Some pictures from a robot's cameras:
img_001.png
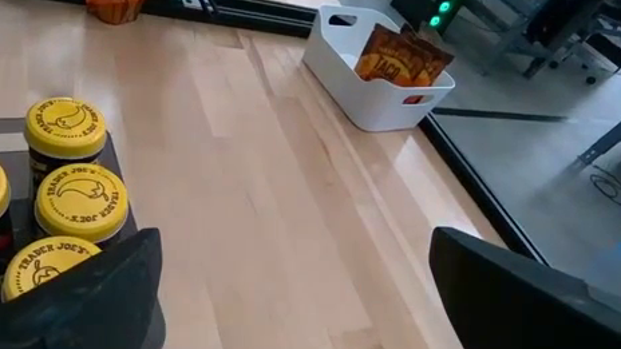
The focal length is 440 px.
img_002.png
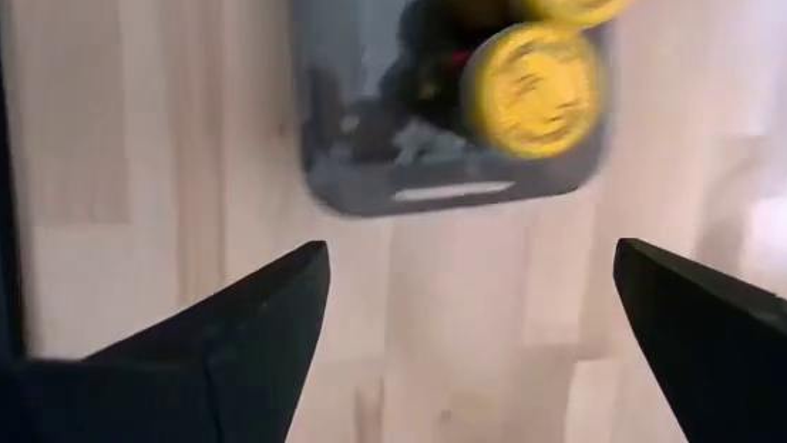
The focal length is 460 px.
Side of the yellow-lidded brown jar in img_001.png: left.
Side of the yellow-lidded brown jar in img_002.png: right.
